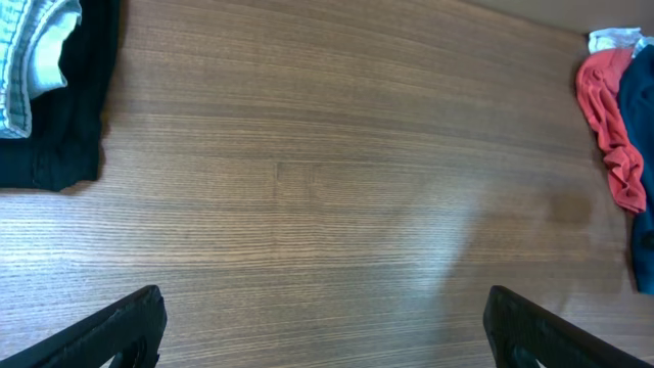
Determine the axial distance between the fingertips and the black garment at (51, 159). A rough figure will do.
Answer:
About 6 inches.
